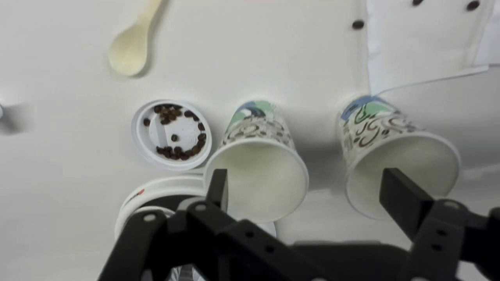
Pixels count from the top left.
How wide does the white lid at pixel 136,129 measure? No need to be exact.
Roughly 9 centimetres
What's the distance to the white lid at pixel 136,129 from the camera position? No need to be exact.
Roughly 33 centimetres
